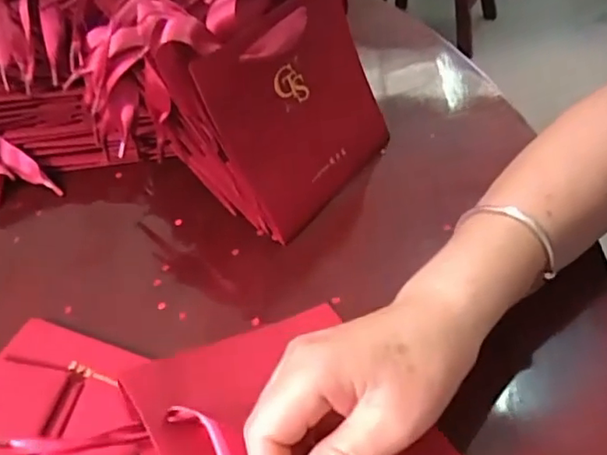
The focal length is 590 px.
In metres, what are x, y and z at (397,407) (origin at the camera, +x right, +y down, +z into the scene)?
(0.040, 0.076, 0.249)

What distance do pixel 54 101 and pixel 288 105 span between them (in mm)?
219

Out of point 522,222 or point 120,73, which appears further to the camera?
point 120,73

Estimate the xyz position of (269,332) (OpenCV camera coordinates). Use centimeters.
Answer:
(-2.1, 6.4, 36.1)

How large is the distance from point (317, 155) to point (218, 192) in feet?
0.257

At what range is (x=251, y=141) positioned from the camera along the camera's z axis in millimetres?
403

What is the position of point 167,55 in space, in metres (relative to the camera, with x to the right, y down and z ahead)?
(-0.080, -0.101, 0.352)

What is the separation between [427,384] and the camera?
25.4 cm

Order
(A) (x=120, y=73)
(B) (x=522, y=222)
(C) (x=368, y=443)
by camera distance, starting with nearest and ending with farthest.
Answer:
(C) (x=368, y=443) < (B) (x=522, y=222) < (A) (x=120, y=73)

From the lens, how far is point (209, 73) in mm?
369

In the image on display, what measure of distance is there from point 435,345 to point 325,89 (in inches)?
9.55

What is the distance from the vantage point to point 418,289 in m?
0.296

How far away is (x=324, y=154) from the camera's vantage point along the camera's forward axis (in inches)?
17.58

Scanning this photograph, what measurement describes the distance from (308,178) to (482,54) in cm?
198.7

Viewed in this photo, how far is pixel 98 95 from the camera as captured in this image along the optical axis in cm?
41.0

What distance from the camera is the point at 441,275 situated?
30.1cm

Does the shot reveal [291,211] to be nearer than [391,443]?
No

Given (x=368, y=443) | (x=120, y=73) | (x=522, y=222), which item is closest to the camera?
(x=368, y=443)

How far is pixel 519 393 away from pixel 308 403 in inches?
7.96

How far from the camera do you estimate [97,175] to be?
0.525 meters

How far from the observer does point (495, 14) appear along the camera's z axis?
7.558 ft

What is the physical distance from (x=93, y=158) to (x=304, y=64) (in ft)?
0.686
